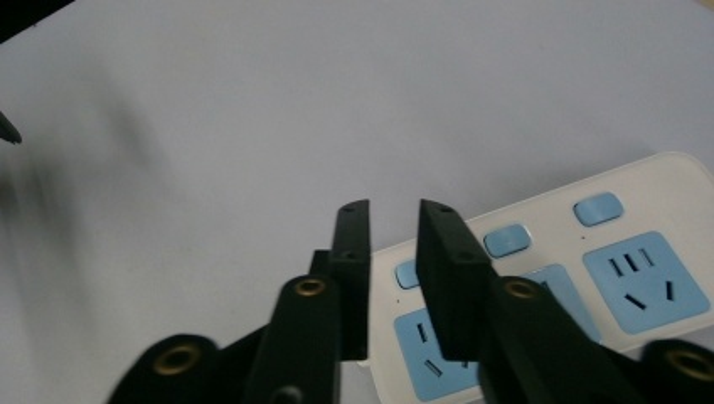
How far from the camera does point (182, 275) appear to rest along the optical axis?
0.722 ft

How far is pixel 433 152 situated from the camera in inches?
8.54

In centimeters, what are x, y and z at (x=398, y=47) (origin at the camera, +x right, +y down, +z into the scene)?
(2.9, -10.6, 25.2)

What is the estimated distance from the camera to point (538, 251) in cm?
15.8

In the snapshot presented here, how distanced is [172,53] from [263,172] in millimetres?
149

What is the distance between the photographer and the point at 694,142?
18.9 centimetres

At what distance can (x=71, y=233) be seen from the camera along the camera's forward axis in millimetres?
249

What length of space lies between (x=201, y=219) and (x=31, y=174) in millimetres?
160

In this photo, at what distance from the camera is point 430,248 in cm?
9.2

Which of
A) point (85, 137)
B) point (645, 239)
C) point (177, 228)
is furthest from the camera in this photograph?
point (85, 137)

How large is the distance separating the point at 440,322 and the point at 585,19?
24.0cm

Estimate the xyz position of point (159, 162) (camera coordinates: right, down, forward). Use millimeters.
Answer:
(-139, -28, 256)

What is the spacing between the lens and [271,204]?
22.5 cm

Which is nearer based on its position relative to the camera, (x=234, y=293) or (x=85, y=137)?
(x=234, y=293)

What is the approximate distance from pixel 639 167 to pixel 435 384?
0.431 ft

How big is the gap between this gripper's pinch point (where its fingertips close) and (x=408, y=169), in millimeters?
109

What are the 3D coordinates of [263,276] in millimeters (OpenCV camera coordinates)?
(-53, 43, 209)

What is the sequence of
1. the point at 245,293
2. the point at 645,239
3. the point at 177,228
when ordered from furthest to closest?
the point at 177,228 > the point at 245,293 > the point at 645,239

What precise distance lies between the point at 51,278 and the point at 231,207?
5.14 inches

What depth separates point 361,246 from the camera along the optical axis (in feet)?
0.273

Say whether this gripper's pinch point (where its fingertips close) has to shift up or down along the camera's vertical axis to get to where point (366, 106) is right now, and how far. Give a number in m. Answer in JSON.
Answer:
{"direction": "up", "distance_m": 0.068}

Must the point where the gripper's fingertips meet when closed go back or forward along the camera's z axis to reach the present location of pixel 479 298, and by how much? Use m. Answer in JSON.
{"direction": "back", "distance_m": 0.038}

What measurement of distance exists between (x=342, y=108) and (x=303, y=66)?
5.0 cm

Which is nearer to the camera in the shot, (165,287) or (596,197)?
(596,197)

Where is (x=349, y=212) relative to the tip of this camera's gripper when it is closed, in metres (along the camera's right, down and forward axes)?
(-0.011, -0.003, -0.009)

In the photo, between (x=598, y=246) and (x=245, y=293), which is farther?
(x=245, y=293)

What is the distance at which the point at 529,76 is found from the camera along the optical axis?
0.732 ft
